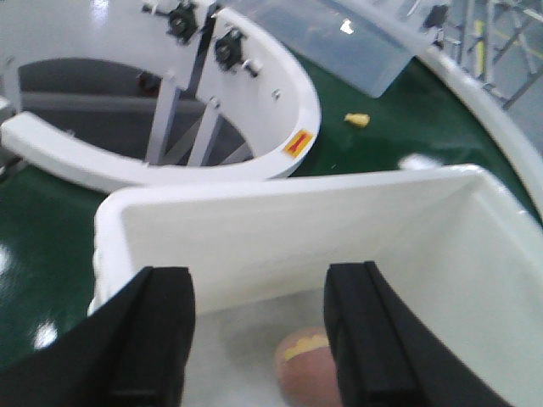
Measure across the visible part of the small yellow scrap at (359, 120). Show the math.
Actual size ≈ 5.1 cm
Endpoints: (344, 119), (369, 121)
Apparent size = √((369 − 344)² + (121 − 119)²) = 25 px
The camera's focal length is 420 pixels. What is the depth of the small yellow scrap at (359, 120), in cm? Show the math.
Distance = focal length × actual size / apparent size = 420 × 5.1 / 25 = 85.7 cm
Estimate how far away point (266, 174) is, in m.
0.57
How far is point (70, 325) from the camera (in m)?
0.41
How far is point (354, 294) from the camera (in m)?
0.10
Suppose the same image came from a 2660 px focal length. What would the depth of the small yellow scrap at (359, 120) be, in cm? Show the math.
Distance = focal length × actual size / apparent size = 2660 × 5.1 / 25 = 542.6 cm
